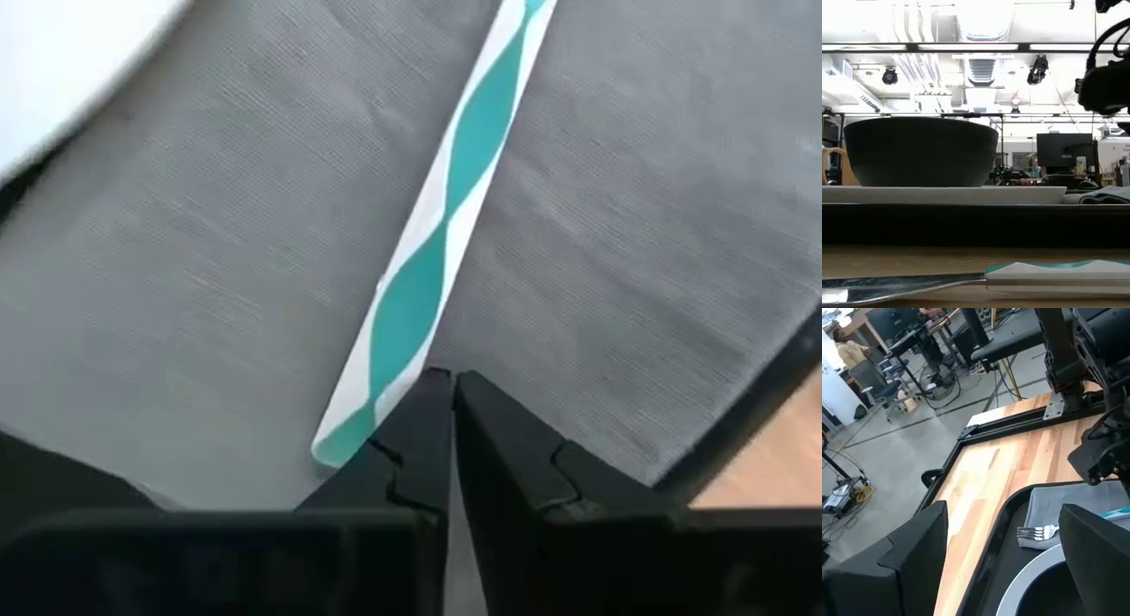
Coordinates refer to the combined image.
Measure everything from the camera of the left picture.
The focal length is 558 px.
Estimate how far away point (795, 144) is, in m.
0.098
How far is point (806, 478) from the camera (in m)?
0.120
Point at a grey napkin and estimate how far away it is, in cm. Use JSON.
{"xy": [617, 258], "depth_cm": 10.1}
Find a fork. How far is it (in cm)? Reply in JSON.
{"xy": [447, 223], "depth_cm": 10.4}
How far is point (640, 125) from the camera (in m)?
0.099
